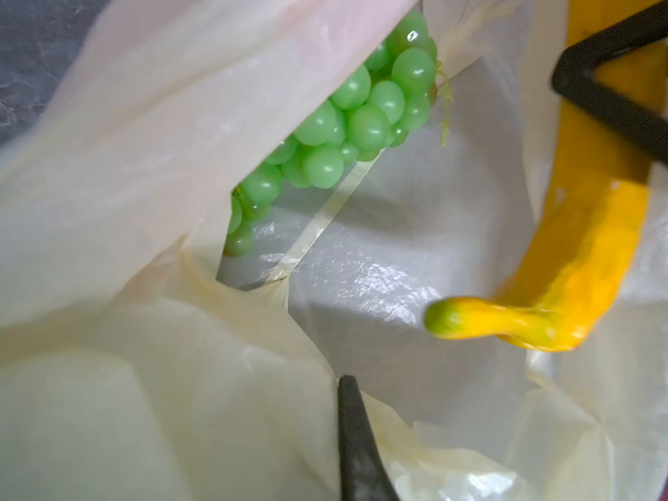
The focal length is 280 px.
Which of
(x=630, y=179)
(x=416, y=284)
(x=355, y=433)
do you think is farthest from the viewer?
(x=416, y=284)

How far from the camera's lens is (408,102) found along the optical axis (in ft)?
0.432

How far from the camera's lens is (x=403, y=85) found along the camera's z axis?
12.6cm

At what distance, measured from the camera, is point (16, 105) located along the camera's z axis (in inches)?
4.71

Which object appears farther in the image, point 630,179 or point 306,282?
point 306,282

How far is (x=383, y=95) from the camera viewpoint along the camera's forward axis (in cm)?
11.9

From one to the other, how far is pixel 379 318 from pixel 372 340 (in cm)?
1.3

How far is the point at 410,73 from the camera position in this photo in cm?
12.4

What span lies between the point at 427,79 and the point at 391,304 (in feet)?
0.391

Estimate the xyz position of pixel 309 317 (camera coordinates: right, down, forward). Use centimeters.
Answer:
(-1.4, 3.6, 16.5)

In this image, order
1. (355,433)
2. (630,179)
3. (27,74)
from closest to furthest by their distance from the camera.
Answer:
(355,433), (630,179), (27,74)

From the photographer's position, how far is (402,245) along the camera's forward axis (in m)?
0.187

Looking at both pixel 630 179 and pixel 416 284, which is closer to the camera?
pixel 630 179

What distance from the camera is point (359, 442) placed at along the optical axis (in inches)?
2.66

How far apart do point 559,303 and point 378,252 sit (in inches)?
4.09

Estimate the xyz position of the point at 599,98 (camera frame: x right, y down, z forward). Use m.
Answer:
(0.087, -0.046, 0.088)

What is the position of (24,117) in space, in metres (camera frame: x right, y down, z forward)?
(-0.132, -0.053, 0.120)

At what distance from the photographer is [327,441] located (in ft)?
0.233

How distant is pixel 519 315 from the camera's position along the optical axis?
0.086 meters

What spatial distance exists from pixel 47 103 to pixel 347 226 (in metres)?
0.152

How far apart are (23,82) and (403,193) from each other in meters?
0.197
